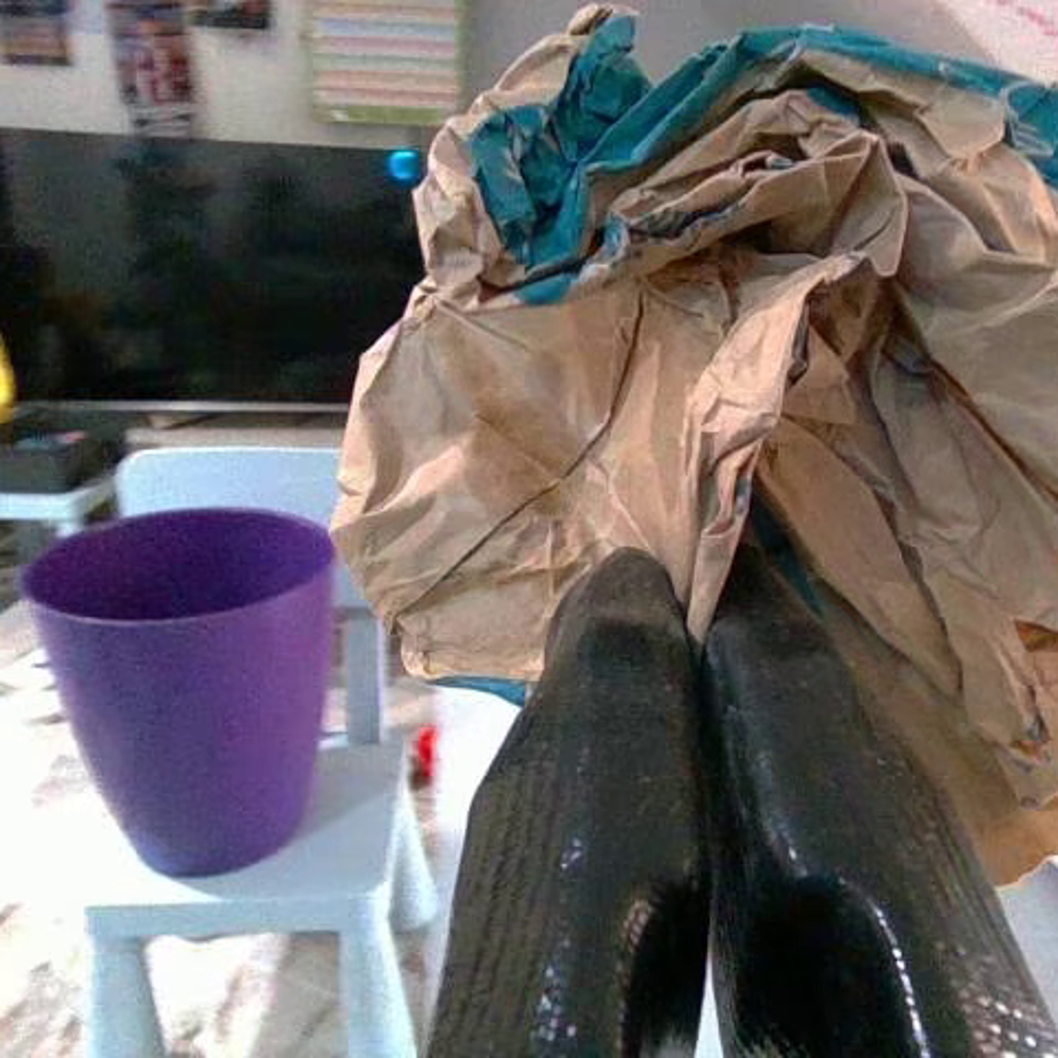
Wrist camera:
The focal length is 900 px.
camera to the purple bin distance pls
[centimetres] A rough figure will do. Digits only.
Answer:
81
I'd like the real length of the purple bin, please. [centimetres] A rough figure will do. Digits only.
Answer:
36
